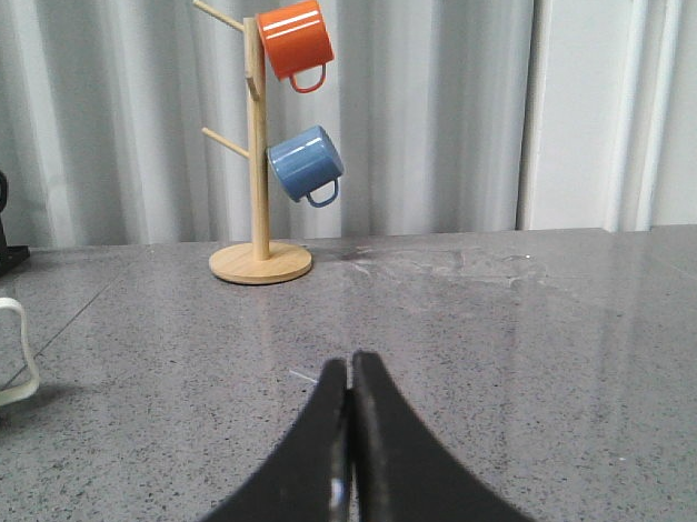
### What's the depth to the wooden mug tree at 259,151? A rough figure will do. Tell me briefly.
That's 604 millimetres.

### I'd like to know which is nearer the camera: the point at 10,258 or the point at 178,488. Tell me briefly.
The point at 178,488 is closer.

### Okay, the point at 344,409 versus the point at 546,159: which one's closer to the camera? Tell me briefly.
Pretty sure it's the point at 344,409.

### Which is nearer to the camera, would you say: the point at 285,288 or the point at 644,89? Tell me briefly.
the point at 285,288

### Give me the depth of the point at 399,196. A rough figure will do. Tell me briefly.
Close to 801 millimetres.

